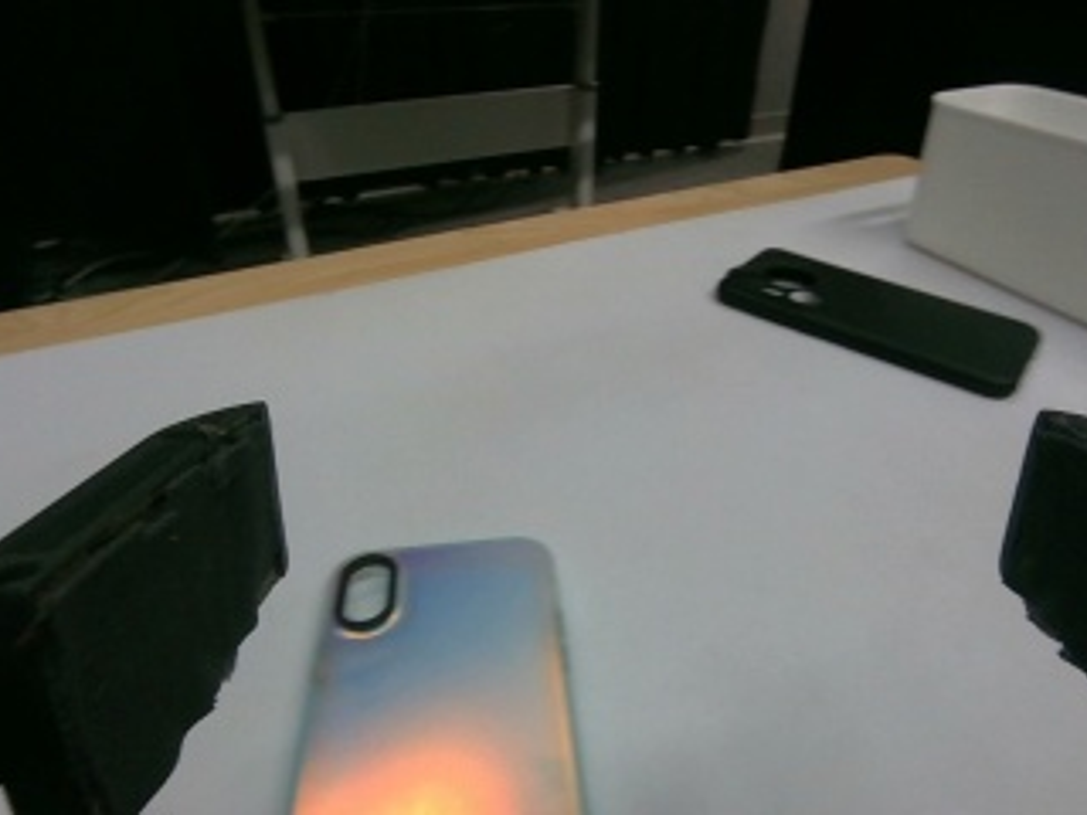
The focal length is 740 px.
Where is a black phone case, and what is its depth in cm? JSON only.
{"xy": [942, 337], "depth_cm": 37.8}
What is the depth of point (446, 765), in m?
0.195
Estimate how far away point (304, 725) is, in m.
0.205
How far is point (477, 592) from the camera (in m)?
0.243
